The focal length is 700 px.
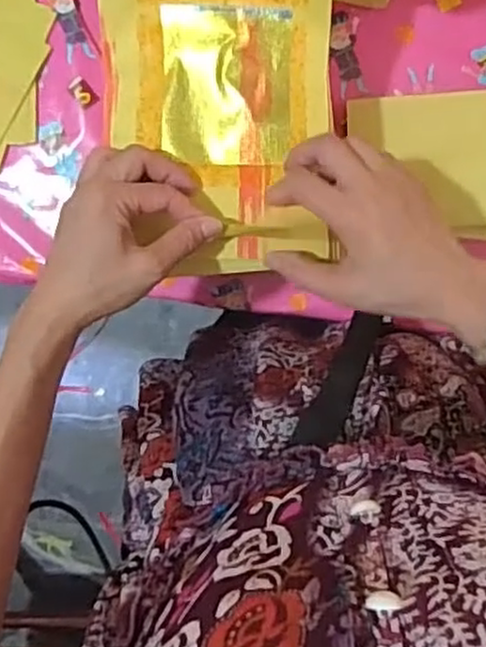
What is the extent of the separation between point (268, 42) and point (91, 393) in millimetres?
1040

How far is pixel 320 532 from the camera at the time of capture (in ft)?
0.985

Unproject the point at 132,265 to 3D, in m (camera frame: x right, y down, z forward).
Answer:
(-0.067, -0.036, 0.426)

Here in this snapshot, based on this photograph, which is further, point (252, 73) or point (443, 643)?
point (252, 73)

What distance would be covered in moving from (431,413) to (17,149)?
0.427 metres

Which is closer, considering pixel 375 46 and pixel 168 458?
pixel 168 458

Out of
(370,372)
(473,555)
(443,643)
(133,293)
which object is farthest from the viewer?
(370,372)

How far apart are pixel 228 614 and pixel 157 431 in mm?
284

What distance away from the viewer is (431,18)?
59.9cm

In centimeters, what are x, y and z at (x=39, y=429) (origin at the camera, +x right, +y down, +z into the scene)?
(-11.9, 6.2, 42.4)

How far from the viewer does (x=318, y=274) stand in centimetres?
44.3

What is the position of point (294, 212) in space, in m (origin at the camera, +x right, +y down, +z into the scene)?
(0.035, -0.076, 0.471)

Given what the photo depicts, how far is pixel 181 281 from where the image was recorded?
2.074ft

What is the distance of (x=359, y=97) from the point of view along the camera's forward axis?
60.9 cm

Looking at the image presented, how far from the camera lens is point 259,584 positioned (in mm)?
267

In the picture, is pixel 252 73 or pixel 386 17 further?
pixel 386 17

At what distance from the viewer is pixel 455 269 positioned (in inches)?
16.22

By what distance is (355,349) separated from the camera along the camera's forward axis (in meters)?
0.498

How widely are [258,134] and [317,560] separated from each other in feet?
0.981

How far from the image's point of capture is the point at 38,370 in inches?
16.26

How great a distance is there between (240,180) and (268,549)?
269 mm

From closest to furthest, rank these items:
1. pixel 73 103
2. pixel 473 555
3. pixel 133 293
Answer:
pixel 473 555 < pixel 133 293 < pixel 73 103

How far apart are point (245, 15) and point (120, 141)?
123mm
